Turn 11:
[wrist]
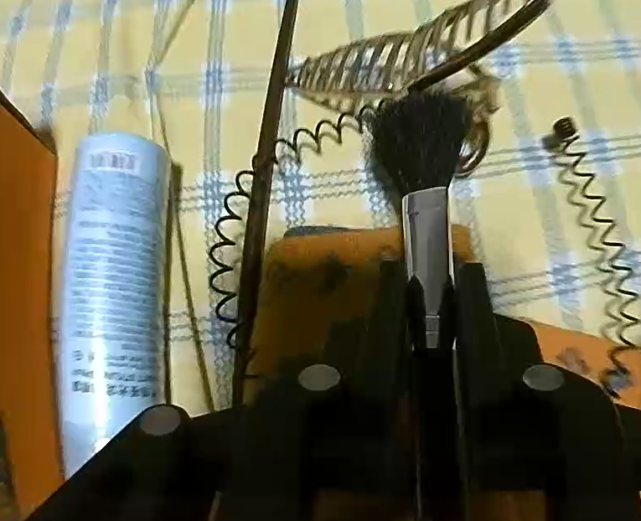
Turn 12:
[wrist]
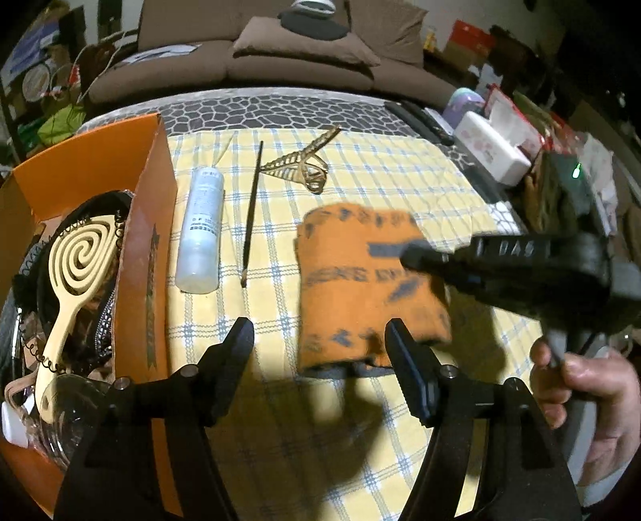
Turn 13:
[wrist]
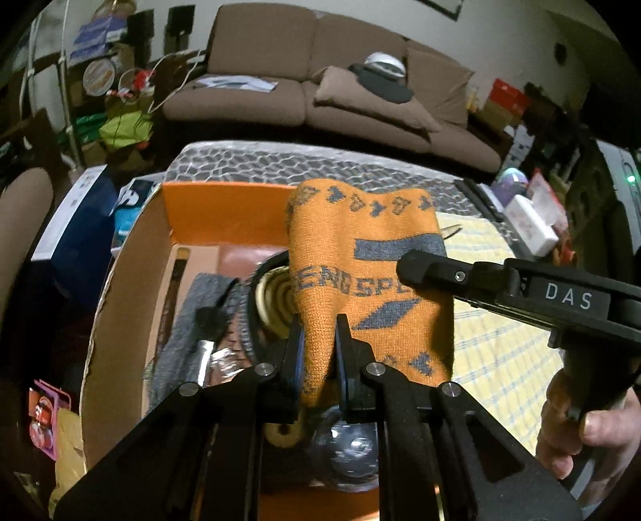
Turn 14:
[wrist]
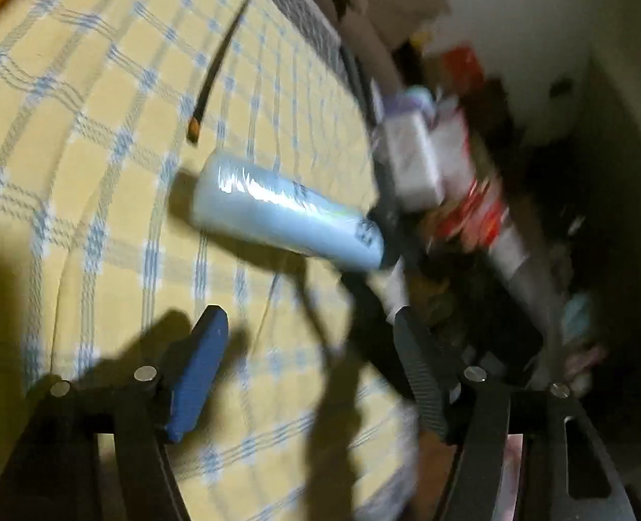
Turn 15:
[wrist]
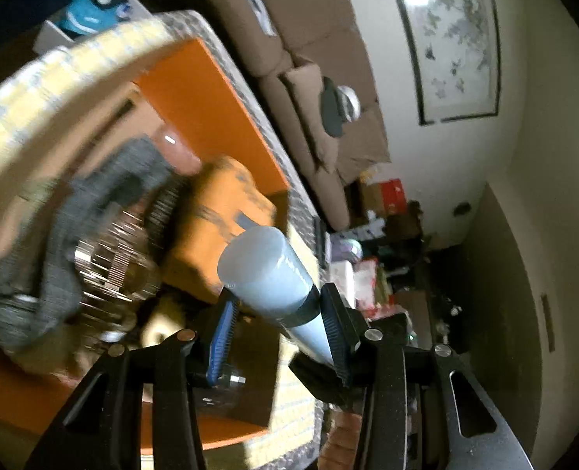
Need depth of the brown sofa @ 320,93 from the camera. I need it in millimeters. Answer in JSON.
{"answer_mm": 951}
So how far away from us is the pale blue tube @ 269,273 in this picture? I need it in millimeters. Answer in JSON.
{"answer_mm": 91}
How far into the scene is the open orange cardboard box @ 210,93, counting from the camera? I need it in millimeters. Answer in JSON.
{"answer_mm": 209}
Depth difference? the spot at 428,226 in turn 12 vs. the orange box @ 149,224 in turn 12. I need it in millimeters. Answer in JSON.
{"answer_mm": 147}
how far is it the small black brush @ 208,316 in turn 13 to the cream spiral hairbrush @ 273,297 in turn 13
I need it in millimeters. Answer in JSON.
{"answer_mm": 63}
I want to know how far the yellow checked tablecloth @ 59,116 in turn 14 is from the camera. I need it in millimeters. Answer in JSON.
{"answer_mm": 80}
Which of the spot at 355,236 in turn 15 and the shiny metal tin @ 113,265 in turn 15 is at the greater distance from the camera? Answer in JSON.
{"answer": "spot at 355,236 in turn 15"}
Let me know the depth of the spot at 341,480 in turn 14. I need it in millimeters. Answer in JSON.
{"answer_mm": 222}
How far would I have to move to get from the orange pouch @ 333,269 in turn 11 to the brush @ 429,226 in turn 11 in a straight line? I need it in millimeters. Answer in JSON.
{"answer_mm": 35}
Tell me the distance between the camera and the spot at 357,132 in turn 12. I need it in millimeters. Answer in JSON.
{"answer_mm": 375}
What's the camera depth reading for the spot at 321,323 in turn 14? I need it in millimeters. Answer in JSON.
{"answer_mm": 243}
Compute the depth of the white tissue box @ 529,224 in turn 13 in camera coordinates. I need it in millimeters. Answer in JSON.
{"answer_mm": 470}
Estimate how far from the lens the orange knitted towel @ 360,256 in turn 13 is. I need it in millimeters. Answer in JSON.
{"answer_mm": 138}
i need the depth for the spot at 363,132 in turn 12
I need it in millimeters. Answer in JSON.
{"answer_mm": 381}
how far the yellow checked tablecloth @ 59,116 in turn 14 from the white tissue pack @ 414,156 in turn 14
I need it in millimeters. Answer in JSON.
{"answer_mm": 530}
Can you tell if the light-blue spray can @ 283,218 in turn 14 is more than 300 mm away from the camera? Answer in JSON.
{"answer": false}
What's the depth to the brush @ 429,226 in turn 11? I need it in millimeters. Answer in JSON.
{"answer_mm": 128}
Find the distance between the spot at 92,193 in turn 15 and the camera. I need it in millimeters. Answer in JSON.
{"answer_mm": 113}
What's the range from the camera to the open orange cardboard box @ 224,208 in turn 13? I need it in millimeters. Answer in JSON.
{"answer_mm": 260}
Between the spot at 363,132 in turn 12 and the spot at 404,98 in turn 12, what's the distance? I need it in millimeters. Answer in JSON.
{"answer_mm": 857}
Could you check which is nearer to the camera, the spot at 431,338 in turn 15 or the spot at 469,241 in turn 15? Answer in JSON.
{"answer": "spot at 431,338 in turn 15"}
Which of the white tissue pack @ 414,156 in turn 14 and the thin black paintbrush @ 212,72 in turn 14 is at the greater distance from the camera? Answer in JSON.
{"answer": "white tissue pack"}
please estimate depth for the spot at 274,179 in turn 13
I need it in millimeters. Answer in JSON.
{"answer_mm": 424}
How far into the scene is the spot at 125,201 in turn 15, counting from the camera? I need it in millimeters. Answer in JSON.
{"answer_mm": 145}
